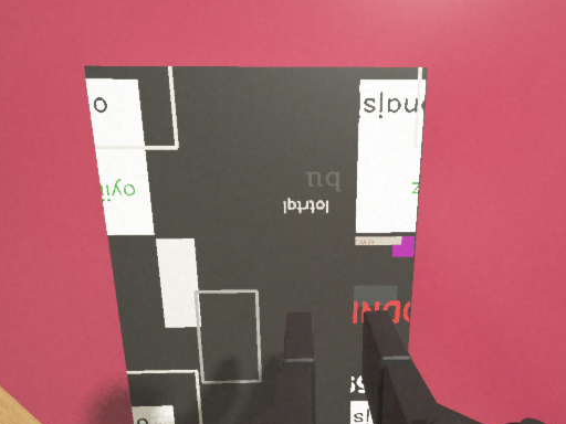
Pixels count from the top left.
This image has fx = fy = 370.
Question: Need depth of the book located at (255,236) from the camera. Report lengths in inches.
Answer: 7.3 in

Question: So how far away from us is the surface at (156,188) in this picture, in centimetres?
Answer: 18.1 cm

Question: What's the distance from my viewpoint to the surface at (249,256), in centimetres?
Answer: 18.6 cm

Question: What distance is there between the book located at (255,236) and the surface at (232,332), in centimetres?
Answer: 5.4 cm

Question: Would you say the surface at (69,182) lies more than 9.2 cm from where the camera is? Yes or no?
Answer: Yes

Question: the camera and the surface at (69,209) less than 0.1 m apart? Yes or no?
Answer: No

